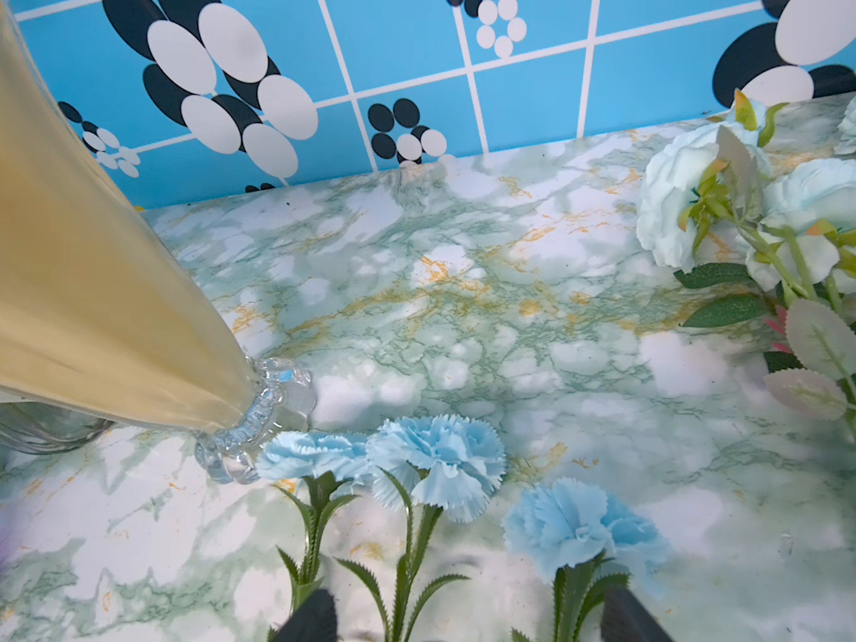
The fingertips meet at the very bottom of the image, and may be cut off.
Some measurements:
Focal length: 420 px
Prompt: How far should the hand move laterally to line up with the blue flowers at (438,460)?
Response: 1.0cm to the left

Prompt: How much further along its pointing direction must the tool tip go to reach the level of the blue flowers at (438,460)?
A: 18.9cm
B: 10.1cm
C: 5.4cm
D: 2.8cm
Response: B

